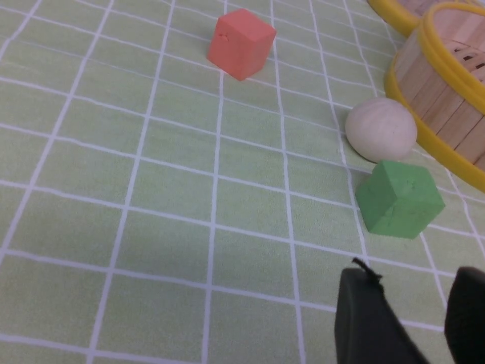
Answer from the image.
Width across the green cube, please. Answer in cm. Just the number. 5.5
